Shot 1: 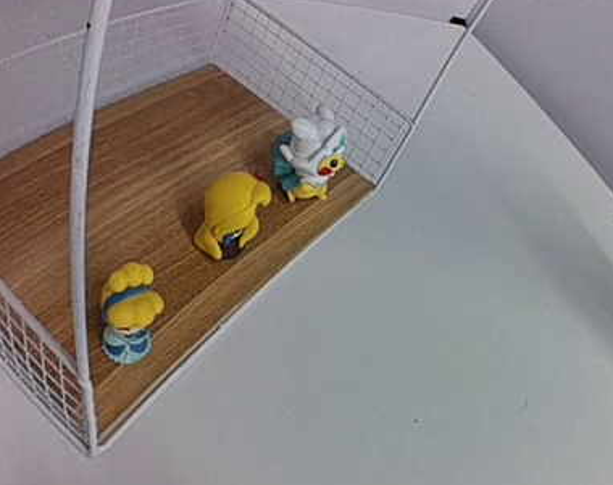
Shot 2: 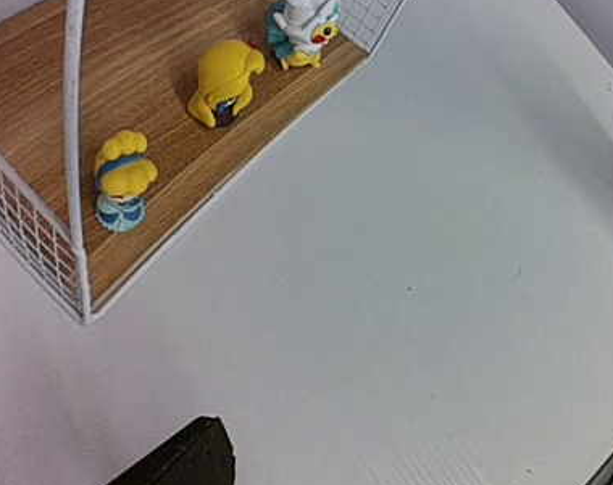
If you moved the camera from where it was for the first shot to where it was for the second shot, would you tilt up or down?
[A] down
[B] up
A
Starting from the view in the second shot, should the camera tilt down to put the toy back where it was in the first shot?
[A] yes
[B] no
B
